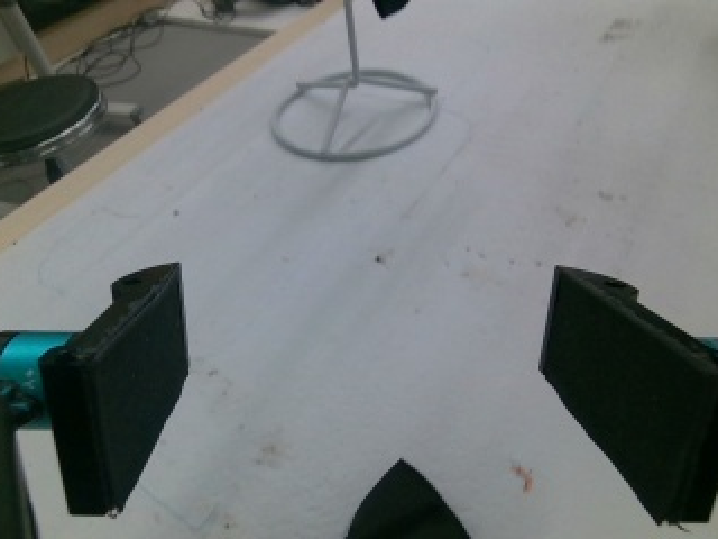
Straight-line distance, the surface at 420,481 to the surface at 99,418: 16.1 cm.
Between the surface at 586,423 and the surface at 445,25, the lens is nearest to the surface at 586,423.
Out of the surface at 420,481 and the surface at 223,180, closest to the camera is the surface at 420,481.
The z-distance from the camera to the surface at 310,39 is 52.2 cm.
